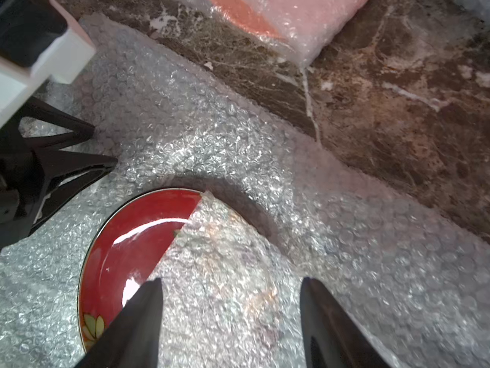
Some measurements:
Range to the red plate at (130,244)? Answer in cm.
approx. 20.6 centimeters

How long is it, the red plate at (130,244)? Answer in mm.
approx. 117 millimeters

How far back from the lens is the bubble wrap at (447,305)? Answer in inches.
approx. 6.8 inches

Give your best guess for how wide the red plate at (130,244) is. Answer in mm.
approx. 51 millimeters

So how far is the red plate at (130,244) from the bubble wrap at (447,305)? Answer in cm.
approx. 23.0 centimeters

